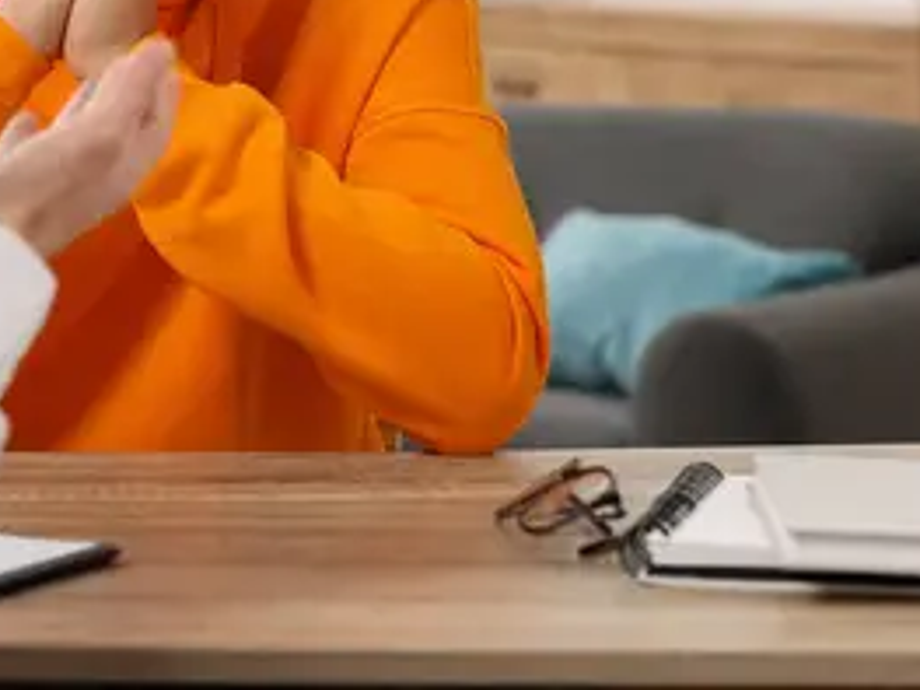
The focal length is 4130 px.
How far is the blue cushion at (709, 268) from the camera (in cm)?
324.6
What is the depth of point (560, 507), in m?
1.706
